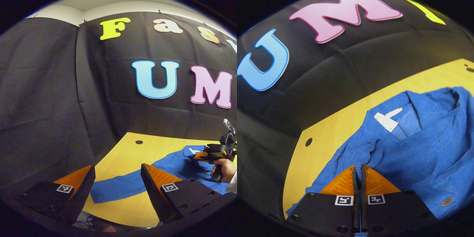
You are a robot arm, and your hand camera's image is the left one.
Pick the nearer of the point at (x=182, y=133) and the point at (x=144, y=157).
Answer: The point at (x=144, y=157)
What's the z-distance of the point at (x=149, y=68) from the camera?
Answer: Around 62.3 centimeters
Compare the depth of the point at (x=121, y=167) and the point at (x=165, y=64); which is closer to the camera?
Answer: The point at (x=121, y=167)
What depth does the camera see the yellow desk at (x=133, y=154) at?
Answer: Around 56.8 centimeters
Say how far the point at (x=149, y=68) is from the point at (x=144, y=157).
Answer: Around 64.1 centimeters
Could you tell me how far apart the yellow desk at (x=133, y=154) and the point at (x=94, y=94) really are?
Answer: Around 60.0 centimeters
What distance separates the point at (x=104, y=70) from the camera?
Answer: Around 74.7 centimeters
